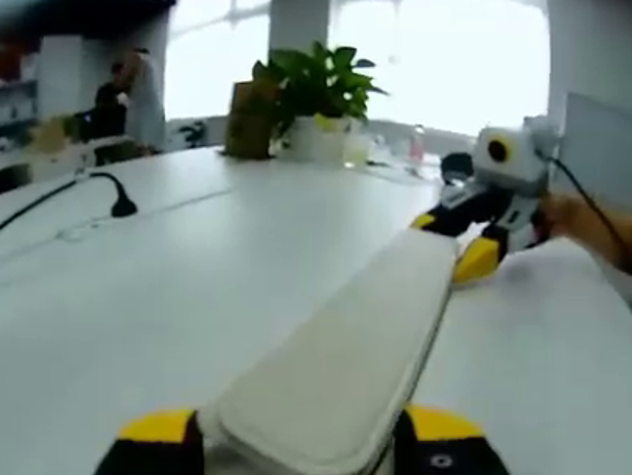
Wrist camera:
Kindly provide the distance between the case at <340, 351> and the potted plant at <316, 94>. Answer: About 86.3 cm.
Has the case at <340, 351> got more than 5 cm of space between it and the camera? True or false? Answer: True
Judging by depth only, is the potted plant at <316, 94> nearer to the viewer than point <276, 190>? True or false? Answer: False
